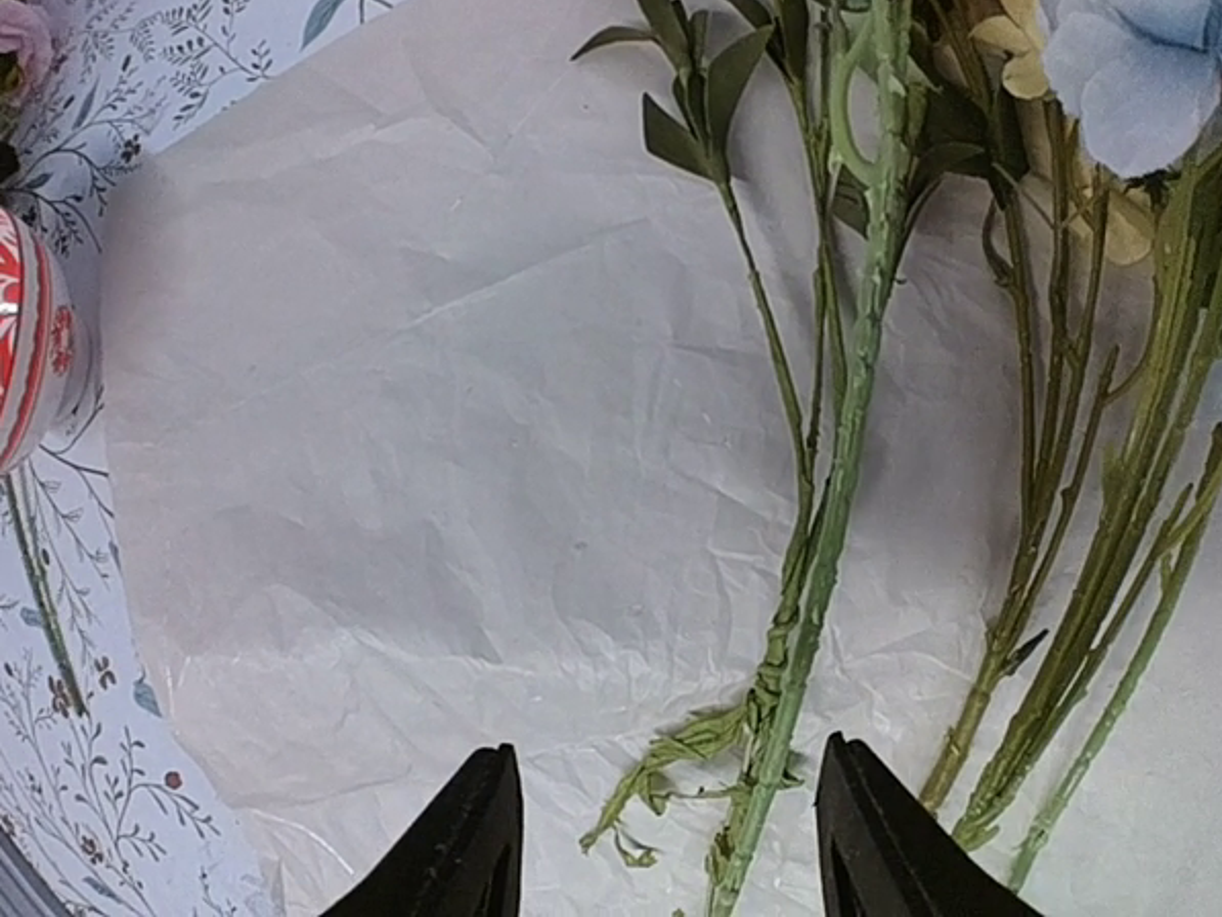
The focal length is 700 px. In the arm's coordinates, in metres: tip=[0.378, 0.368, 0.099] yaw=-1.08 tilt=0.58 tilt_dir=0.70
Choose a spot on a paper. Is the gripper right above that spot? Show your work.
Paper: pixel (447, 441)
Spot straight below the gripper: (711, 660)
Gap right in the image ≈ -0.074 m
Gap up in the image ≈ 0.061 m
Image right, in the arm's axes = (cos(yaw), sin(yaw)) = (cos(-1.08), sin(-1.08)) = (0.471, -0.882)
Image up, in the arm's axes = (-sin(yaw), cos(yaw)) = (0.882, 0.471)
Move = gap right × image right + gap up × image up = -0.074 × (0.471, -0.882) + 0.061 × (0.882, 0.471) = (0.019, 0.094) m
Target = tip + move = (0.378, 0.368) + (0.019, 0.094) = (0.397, 0.462) m
Length of the move = √(0.019² + 0.094²) = 0.096 m
Lined up (within 0.02 m)? 0.096 ≥ 0.02, so no
